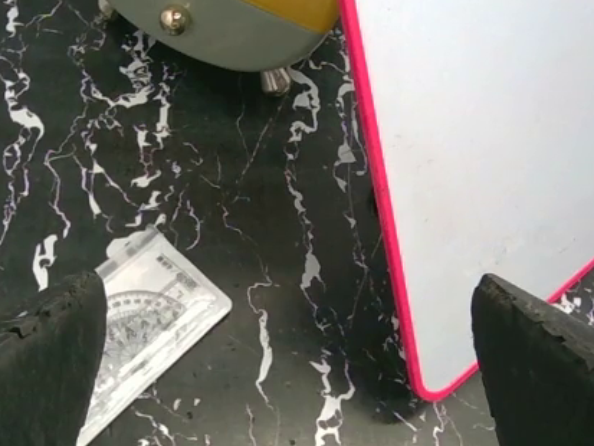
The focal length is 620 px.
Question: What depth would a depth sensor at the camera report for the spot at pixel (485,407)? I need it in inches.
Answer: 16.0

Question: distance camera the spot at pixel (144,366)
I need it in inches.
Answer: 14.9

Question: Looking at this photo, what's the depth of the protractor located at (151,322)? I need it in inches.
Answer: 15.5

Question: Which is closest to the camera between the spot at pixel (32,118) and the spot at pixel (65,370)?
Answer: spot at pixel (65,370)

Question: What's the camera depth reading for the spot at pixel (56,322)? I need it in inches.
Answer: 4.6

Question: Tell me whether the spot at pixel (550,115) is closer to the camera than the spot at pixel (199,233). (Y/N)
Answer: Y

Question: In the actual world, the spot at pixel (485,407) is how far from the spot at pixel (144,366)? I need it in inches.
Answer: 8.7

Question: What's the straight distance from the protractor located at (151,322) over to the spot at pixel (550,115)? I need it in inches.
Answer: 10.7

